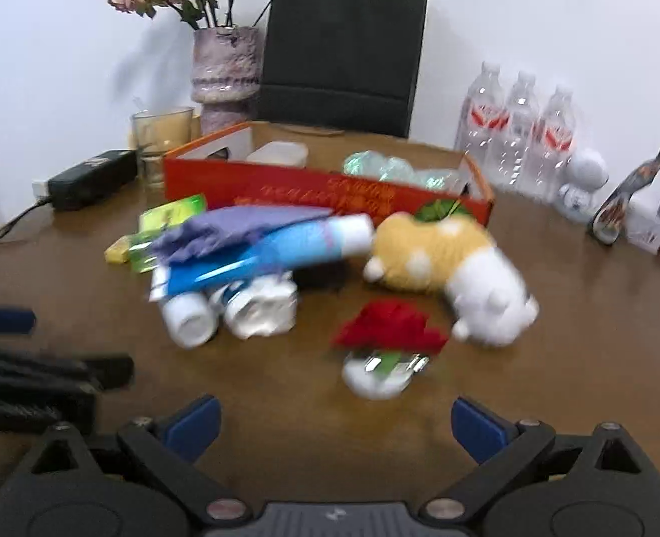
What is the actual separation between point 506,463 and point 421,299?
0.753ft

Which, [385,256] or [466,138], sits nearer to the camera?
[385,256]

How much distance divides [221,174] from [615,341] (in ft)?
1.325

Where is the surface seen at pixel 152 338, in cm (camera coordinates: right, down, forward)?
(-11.9, 4.4, 22.7)

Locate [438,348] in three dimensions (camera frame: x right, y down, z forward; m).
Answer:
(0.058, 0.042, 0.190)

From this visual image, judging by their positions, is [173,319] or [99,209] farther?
[99,209]

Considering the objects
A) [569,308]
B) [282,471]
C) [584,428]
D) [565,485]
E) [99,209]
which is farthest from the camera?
[99,209]

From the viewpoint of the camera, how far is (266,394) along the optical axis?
0.199 meters

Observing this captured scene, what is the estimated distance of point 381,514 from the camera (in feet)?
0.165

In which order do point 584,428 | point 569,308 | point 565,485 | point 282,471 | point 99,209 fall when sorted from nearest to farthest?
point 565,485 < point 282,471 < point 584,428 < point 569,308 < point 99,209

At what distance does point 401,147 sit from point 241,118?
32.2cm

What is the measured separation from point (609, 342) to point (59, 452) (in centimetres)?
37.7

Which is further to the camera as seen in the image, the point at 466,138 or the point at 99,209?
the point at 466,138

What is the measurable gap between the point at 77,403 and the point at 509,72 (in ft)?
2.343

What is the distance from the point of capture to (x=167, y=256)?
0.756 feet

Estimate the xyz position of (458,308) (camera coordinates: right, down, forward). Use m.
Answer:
(0.091, 0.028, 0.255)

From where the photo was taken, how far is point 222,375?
20.7cm

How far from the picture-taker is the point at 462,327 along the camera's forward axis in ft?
0.819

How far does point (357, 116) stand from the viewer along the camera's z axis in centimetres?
56.1

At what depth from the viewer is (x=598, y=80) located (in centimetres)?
47.7

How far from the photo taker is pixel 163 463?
6.4 cm

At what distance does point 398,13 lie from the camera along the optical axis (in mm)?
459

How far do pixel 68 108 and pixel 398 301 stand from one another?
1.095 meters
